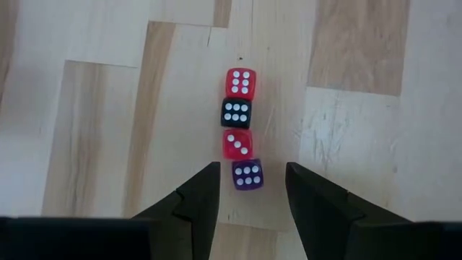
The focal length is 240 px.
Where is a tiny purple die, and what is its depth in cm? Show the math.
Position in the image: (247, 172)
Edge pixels: (246, 160), (249, 189)
Span in pixels = sqrt((249 - 246)**2 + (189 - 160)**2) = 29 px
Actual span ~ 1.3 cm
Distance from the camera = focal length * actual span / span in pixels = 240 * 1.3 / 29 = 10.8 cm
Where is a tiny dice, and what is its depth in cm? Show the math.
Position in the image: (241, 76)
Edge pixels: (226, 81), (255, 85)
Span in pixels = sqrt((255 - 226)**2 + (85 - 81)**2) = 29 px
Actual span ~ 1.3 cm
Distance from the camera = focal length * actual span / span in pixels = 240 * 1.3 / 29 = 10.8 cm
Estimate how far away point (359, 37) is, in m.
0.119
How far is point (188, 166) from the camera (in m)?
0.122
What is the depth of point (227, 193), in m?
0.120
